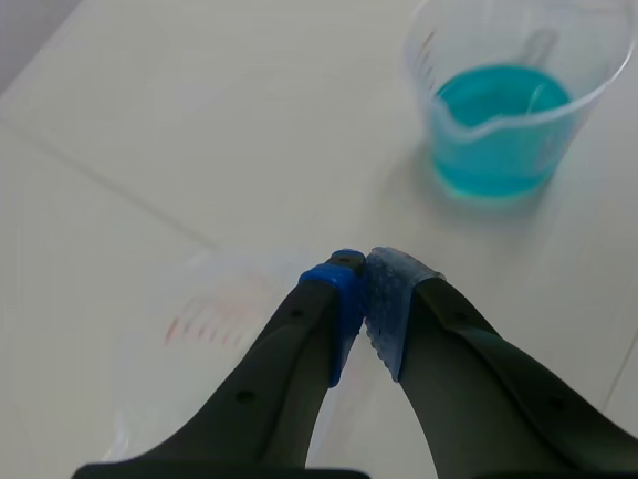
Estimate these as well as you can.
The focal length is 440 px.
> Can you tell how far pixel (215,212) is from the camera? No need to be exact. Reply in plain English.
Estimated at 29 centimetres.
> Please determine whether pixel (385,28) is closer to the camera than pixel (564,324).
No
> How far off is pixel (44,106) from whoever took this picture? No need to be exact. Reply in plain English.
Its depth is about 39 centimetres.
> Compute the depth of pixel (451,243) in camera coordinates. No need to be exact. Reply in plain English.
Maybe 24 centimetres.
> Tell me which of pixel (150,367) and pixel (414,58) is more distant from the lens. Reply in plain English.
Pixel (150,367), by depth.
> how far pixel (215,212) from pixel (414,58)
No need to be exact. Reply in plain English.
16 centimetres or so.
